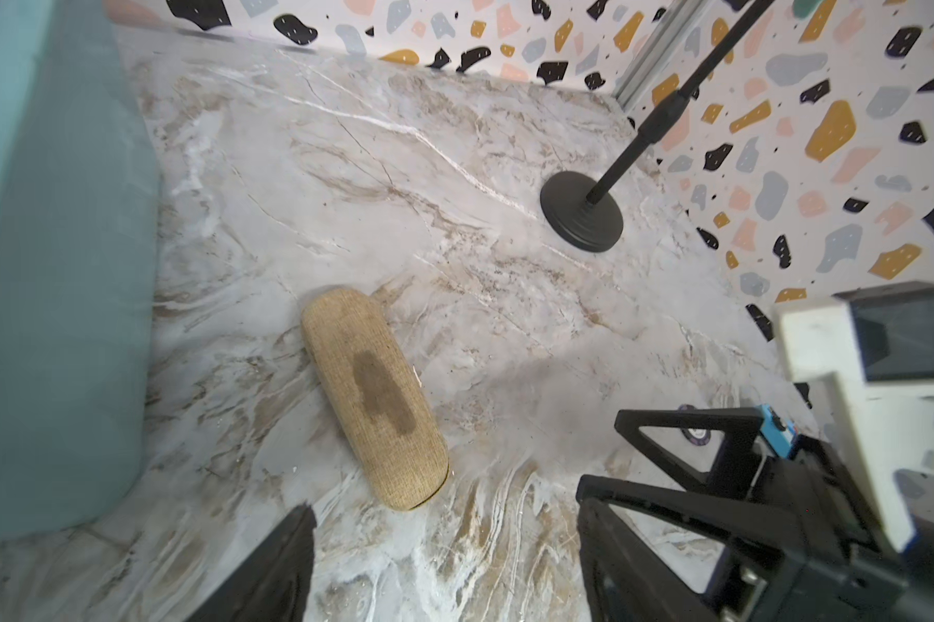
- What is the projected distance from the fingertips to the teal storage box at <43, 387> along the approach direction?
- ~4.6 centimeters
- For a student exercise: find the displacement, in the gripper frame, from the fingertips to the black stand at <580, 208>.
- 16.7 centimeters to the right; 1.2 centimeters up; 37.9 centimeters forward
- what sideways move puts the gripper in line with the teal storage box at <43, 387>?
- 15.3 centimeters to the left
